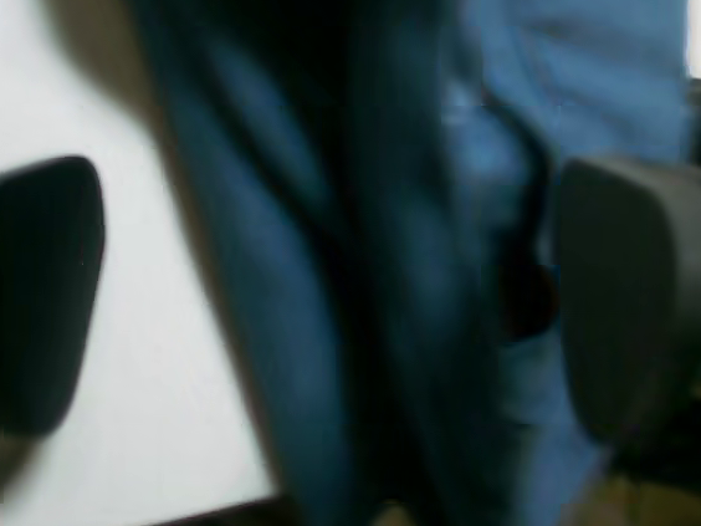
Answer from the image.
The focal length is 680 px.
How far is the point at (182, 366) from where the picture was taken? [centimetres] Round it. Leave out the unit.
14
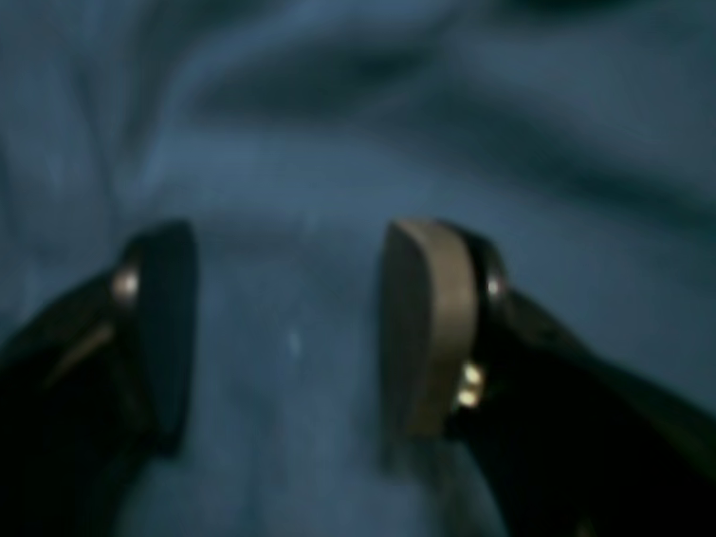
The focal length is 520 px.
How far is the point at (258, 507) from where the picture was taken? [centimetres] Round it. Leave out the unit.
11
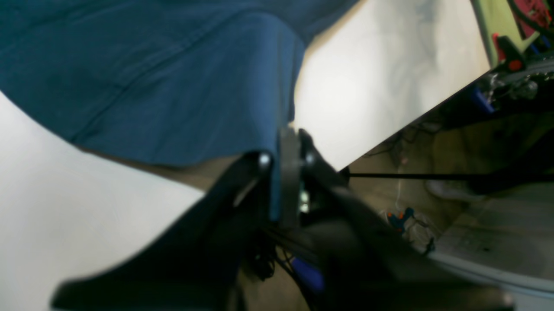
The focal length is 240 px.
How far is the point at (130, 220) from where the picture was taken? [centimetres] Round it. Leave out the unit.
16
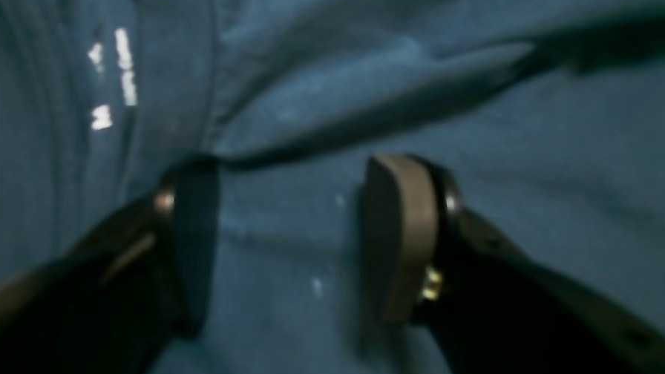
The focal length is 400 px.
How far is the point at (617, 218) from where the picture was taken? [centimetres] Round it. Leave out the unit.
13
